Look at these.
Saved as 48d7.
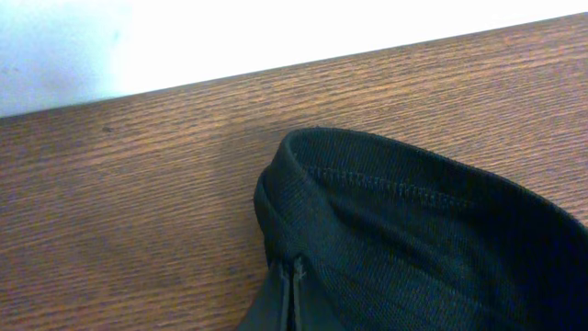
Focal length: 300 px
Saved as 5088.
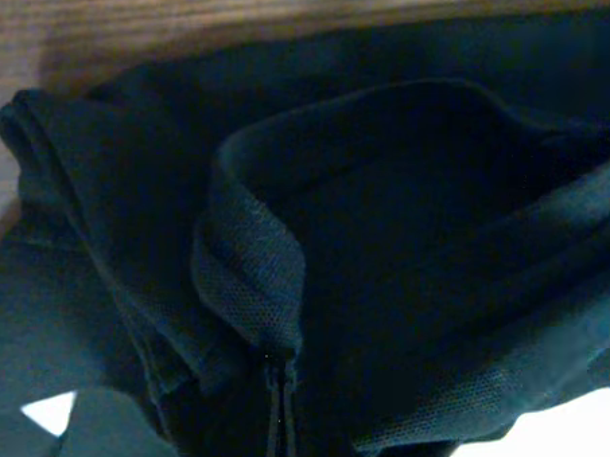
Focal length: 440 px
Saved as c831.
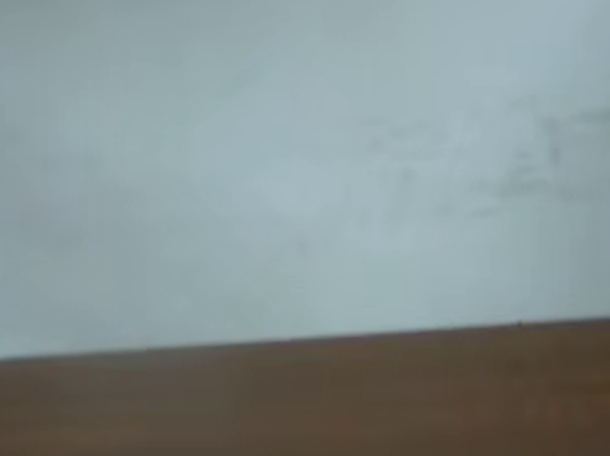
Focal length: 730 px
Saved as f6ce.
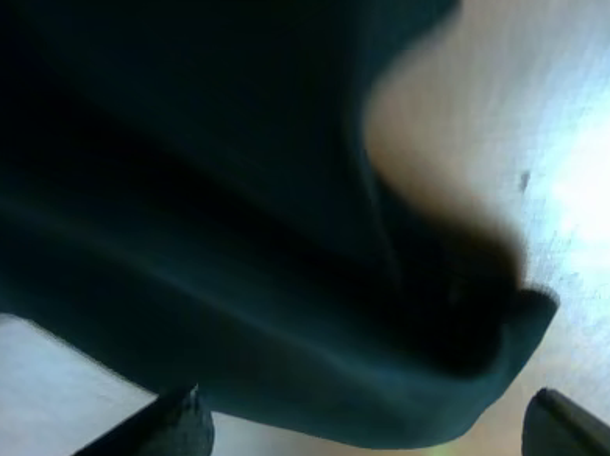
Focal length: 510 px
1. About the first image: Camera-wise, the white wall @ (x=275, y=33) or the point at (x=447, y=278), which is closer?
The point at (x=447, y=278).
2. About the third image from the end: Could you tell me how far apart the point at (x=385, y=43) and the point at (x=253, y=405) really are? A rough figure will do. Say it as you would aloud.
One hundred twenty-one millimetres.
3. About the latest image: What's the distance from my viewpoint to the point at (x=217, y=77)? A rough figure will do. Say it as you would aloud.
One hundred forty-two millimetres.
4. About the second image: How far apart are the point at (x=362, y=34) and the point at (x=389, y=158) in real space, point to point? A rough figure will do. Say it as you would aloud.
Forty-two millimetres.
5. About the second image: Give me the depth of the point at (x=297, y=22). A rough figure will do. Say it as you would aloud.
One hundred thirty-five millimetres.
